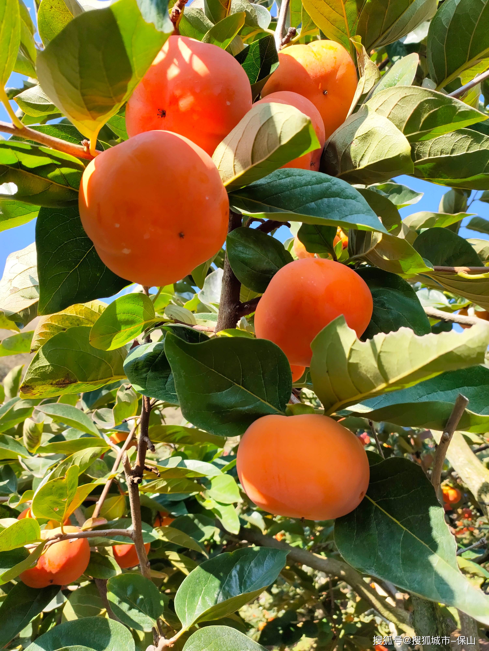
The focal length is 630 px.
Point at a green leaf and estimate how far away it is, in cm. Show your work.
Pixel: (306, 200)
Edge pixels: (232, 192), (375, 214)
Size in pixels = sqrt((375 - 232)^2 + (214 - 192)^2) = 145 px
Real size ≈ 8.0 cm
Distance from the camera = focal length * real size / size in pixels = 630 * 8.0 / 145 = 34.8 cm
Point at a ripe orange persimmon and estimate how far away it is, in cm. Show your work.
Pixel: (154, 208)
Edge pixels: (131, 139), (178, 279)
Size in pixels = sqrt((178 - 131)^2 + (279 - 139)^2) = 148 px
Real size ≈ 7.4 cm
Distance from the camera = focal length * real size / size in pixels = 630 * 7.4 / 148 = 31.5 cm
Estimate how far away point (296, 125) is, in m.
0.309
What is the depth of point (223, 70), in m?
0.367
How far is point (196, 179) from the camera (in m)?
0.316
